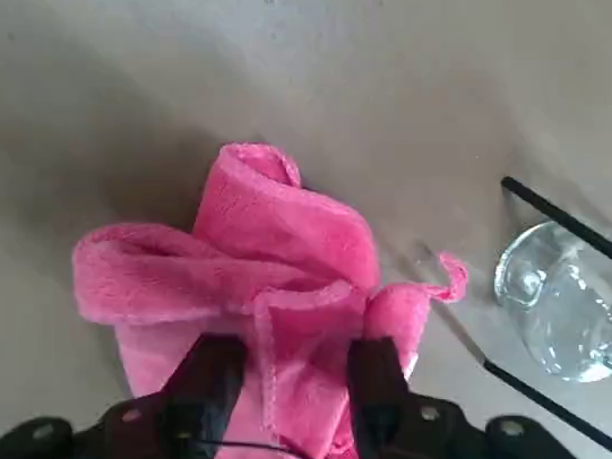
Could you estimate how far the pink-red rag near 282,249 is from the camera? Report lengths in mm. No need to be exact. Answer in a sentence.

From the viewpoint of this photo, the pink-red rag near 282,249 is 157 mm away.

Could you estimate how far the spot at 440,314 is from the camera? Report lengths in mm. No need to be exact. Answer in a sentence.

From the viewpoint of this photo, the spot at 440,314 is 228 mm away.

Could you estimate how far the spot at 493,442 is from the camera? Report lengths in mm. No need to be exact. Answer in a sentence.

From the viewpoint of this photo, the spot at 493,442 is 89 mm away.

